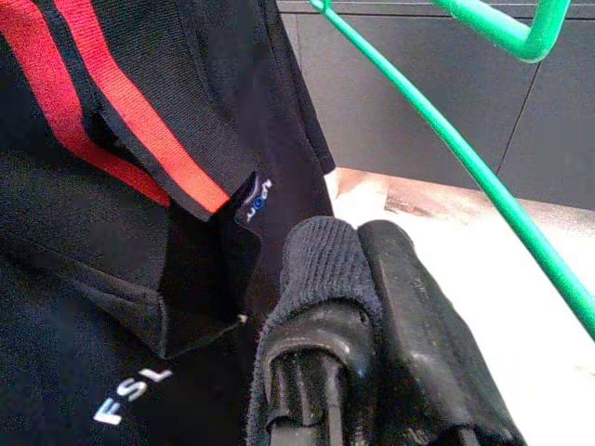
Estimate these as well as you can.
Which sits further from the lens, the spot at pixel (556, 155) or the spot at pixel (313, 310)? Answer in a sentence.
I think the spot at pixel (556, 155).
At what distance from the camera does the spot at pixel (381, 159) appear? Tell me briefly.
Approximately 73.8 cm.
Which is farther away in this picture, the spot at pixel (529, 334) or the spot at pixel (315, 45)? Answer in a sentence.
That would be the spot at pixel (529, 334).
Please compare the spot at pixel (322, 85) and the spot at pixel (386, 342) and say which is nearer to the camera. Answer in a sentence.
The spot at pixel (386, 342) is closest.
